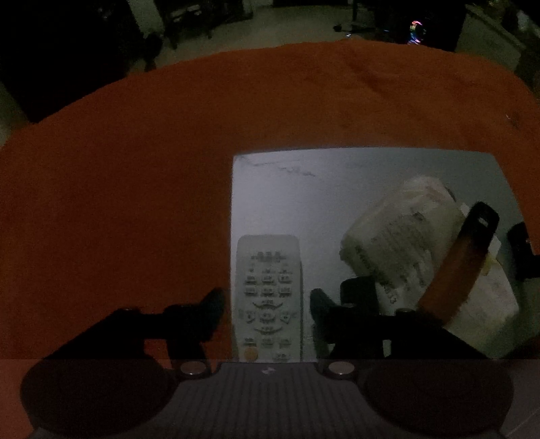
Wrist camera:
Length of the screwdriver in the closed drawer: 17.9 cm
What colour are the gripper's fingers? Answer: Black
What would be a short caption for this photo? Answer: Gripper reaching toward an embossed slab on a table
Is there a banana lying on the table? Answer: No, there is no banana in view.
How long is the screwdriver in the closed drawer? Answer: 17.9 cm
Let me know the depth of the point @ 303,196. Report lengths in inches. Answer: 9in.
